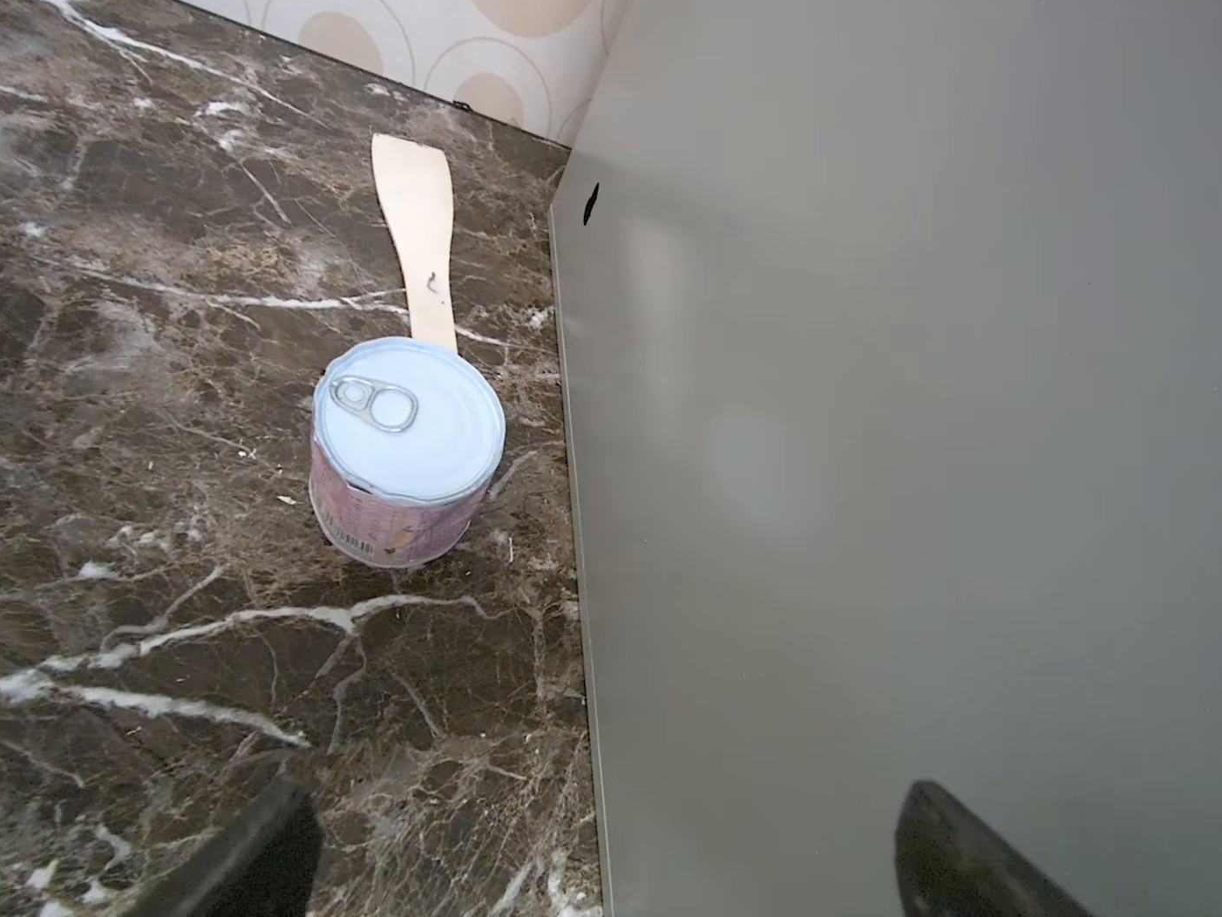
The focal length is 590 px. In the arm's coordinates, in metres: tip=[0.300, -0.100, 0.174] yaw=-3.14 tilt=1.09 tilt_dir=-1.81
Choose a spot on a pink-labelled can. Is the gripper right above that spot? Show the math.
Pink-labelled can: at (410, 451)
Spot straight below the gripper: (417, 864)
Offset right in the picture ≈ -0.035 m
Offset up in the picture ≈ 0.128 m
Picture right, in the arm's axes = (cos(yaw), sin(yaw)) = (cos(-3.14), sin(-3.14)) = (-1.000, -0.002)
Picture up, in the arm's axes = (-sin(yaw), cos(yaw)) = (0.002, -1.000)
Move = offset right × picture right + offset up × picture up = -0.035 × (-1.000, -0.002) + 0.128 × (0.002, -1.000) = (0.035, -0.128) m
New position = tip + move = (0.300, -0.100) + (0.035, -0.128) = (0.335, -0.228) m
Length of the move = √(0.035² + (-0.128)²) = 0.133 m
Lined up (within 0.02 m)? 0.133 ≥ 0.02, so no
